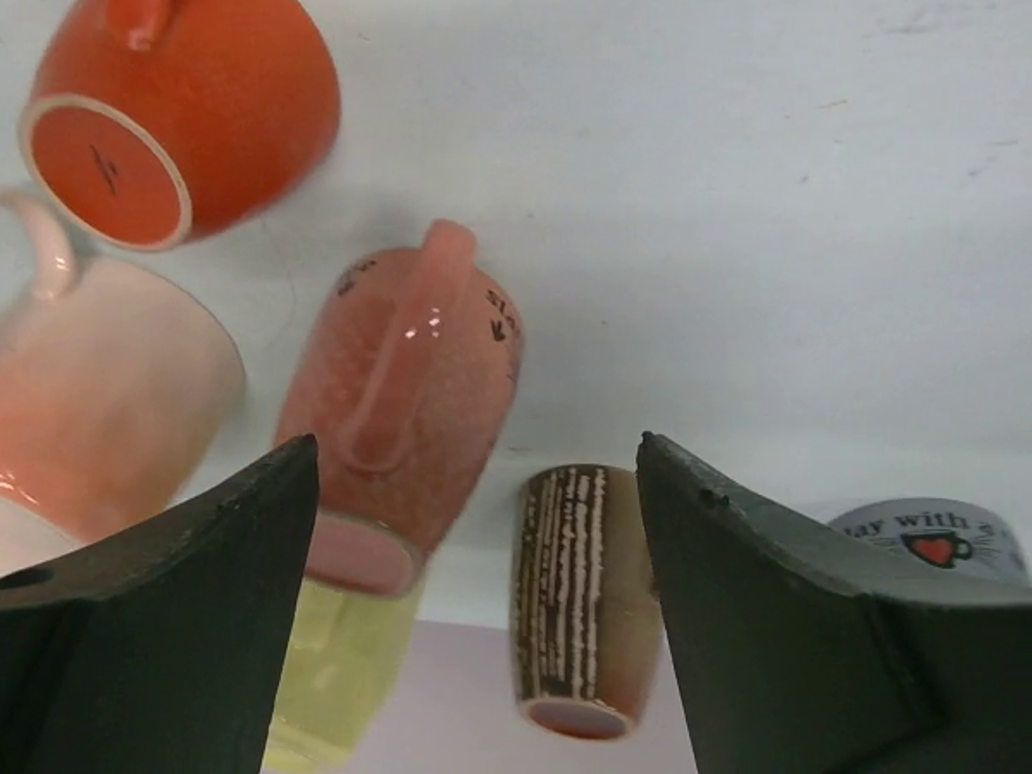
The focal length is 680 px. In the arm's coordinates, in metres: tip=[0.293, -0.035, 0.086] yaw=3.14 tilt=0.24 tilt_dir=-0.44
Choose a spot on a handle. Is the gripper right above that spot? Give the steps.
Handle: at (374, 433)
Where the gripper would land: (533, 252)
Offset right in the picture ≈ -0.027 m
Offset up in the picture ≈ -0.007 m
Picture right, in the arm's axes = (cos(yaw), sin(yaw)) = (cos(3.14), sin(3.14)) = (-1.000, 0.002)
Picture up, in the arm's axes = (-sin(yaw), cos(yaw)) = (-0.002, -1.000)
Move = offset right × picture right + offset up × picture up = -0.027 × (-1.000, 0.002) + (-0.007) × (-0.002, -1.000) = (0.027, 0.007) m
Target = tip + move = (0.293, -0.035) + (0.027, 0.007) = (0.320, -0.028) m
Length of the move = √(0.027² + 0.007²) = 0.028 m
Lined up (within 0.02 m)? 0.028 ≥ 0.02, so no
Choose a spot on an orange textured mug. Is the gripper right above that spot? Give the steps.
Orange textured mug: at (183, 106)
Where the gripper would land: (533, 252)
Offset right in the picture ≈ -0.066 m
Offset up in the picture ≈ 0.060 m
Picture right, in the arm's axes = (cos(yaw), sin(yaw)) = (cos(3.14), sin(3.14)) = (-1.000, 0.002)
Picture up, in the arm's axes = (-sin(yaw), cos(yaw)) = (-0.002, -1.000)
Move = offset right × picture right + offset up × picture up = -0.066 × (-1.000, 0.002) + 0.060 × (-0.002, -1.000) = (0.066, -0.060) m
Target = tip + move = (0.293, -0.035) + (0.066, -0.060) = (0.359, -0.095) m
Length of the move = √(0.066² + (-0.060)²) = 0.089 m
Lined up (within 0.02 m)? 0.089 ≥ 0.02, so no
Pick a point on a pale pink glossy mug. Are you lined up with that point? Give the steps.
Pale pink glossy mug: at (402, 390)
Where the gripper would land: (533, 252)
Offset right in the picture ≈ -0.022 m
Offset up in the picture ≈ -0.002 m
Picture right, in the arm's axes = (cos(yaw), sin(yaw)) = (cos(3.14), sin(3.14)) = (-1.000, 0.002)
Picture up, in the arm's axes = (-sin(yaw), cos(yaw)) = (-0.002, -1.000)
Move = offset right × picture right + offset up × picture up = -0.022 × (-1.000, 0.002) + (-0.002) × (-0.002, -1.000) = (0.022, 0.002) m
Target = tip + move = (0.293, -0.035) + (0.022, 0.002) = (0.315, -0.033) m
Length of the move = √(0.022² + 0.002²) = 0.022 m
Lined up (within 0.02 m)? 0.022 ≥ 0.02, so no
